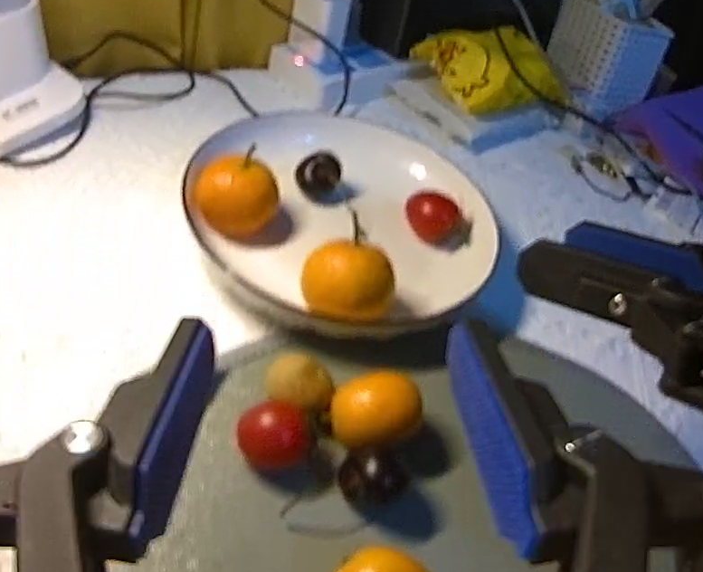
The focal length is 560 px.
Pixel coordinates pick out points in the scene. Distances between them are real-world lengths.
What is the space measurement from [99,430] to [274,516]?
134 millimetres

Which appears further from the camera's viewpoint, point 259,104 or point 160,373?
point 259,104

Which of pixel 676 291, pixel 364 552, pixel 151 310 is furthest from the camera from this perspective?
pixel 151 310

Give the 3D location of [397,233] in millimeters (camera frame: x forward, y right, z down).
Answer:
(325, 27, -30)

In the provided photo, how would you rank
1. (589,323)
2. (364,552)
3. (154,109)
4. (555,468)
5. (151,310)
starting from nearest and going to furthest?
(555,468) < (364,552) < (151,310) < (589,323) < (154,109)

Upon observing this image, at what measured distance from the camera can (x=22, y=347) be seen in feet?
0.699

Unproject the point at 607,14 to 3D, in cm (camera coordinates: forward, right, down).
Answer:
(44.3, 25.1, -25.0)

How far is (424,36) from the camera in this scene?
452 millimetres

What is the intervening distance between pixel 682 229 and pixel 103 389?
1.396 feet

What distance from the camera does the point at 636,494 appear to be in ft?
0.224

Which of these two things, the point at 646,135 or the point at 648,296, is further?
the point at 646,135

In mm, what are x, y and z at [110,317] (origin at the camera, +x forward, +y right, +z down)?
(241, -111, 17)

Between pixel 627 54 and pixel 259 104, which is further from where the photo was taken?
pixel 627 54

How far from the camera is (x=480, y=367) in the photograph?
0.102m

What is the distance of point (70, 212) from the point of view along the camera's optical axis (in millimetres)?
277

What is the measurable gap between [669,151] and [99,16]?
0.497m

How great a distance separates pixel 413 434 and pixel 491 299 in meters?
0.108

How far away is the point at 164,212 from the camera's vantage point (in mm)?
299

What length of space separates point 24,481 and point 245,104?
1.221 feet

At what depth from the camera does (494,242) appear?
0.990ft

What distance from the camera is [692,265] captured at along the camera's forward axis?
0.169 metres

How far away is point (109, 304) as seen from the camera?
0.245 metres

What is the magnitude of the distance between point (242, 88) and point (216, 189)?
184 mm
